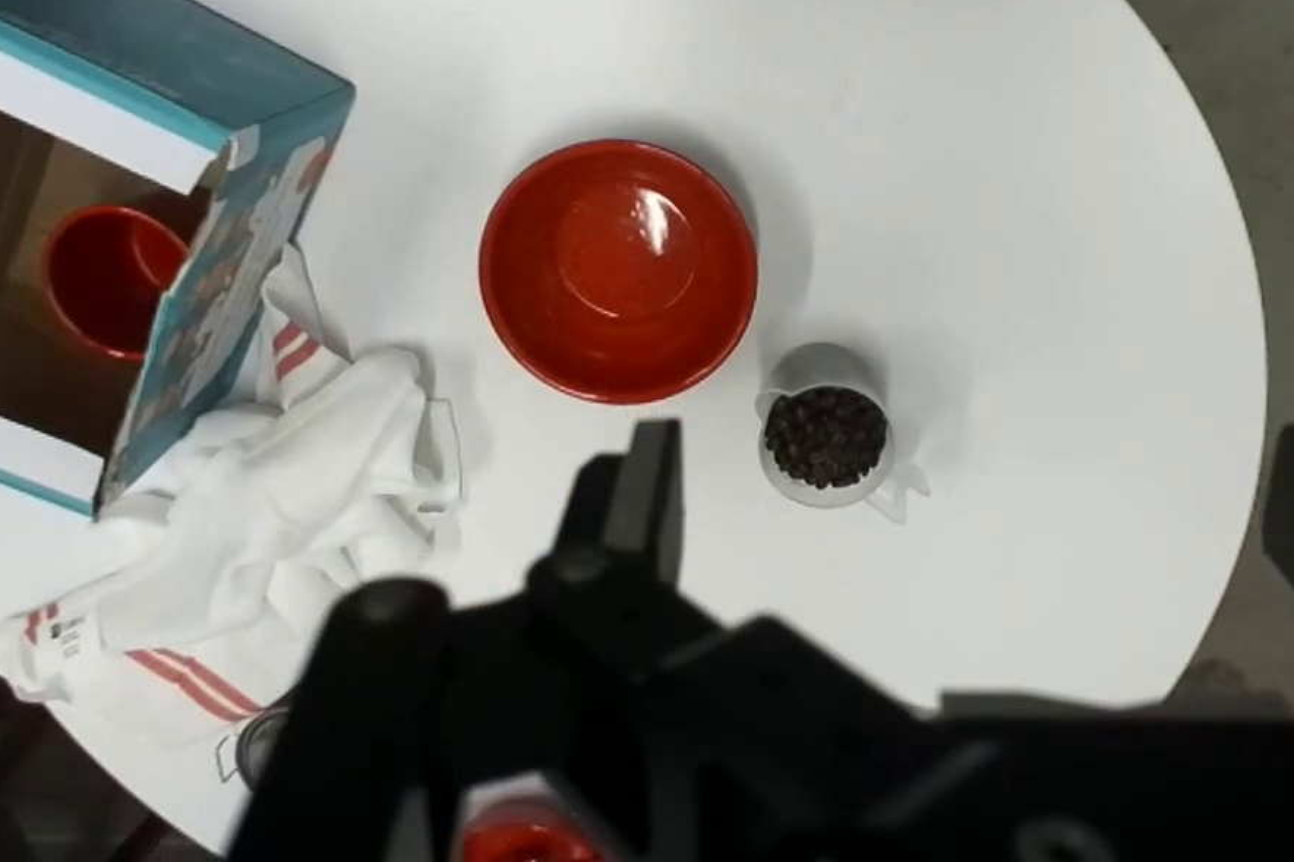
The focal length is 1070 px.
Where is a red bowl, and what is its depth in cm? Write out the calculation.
Pixel: (616, 274)
Endpoints: (479, 272), (757, 272)
Apparent size = 757 - 479 = 278 px
Physical size ≈ 16.5 cm
Distance = focal length × physical size / apparent size = 1070 × 16.5 / 278 = 63.5 cm
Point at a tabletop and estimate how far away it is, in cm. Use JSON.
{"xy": [1047, 248], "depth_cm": 68.5}
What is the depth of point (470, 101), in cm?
64.6
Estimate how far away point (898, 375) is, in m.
0.715
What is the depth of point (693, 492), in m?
0.742
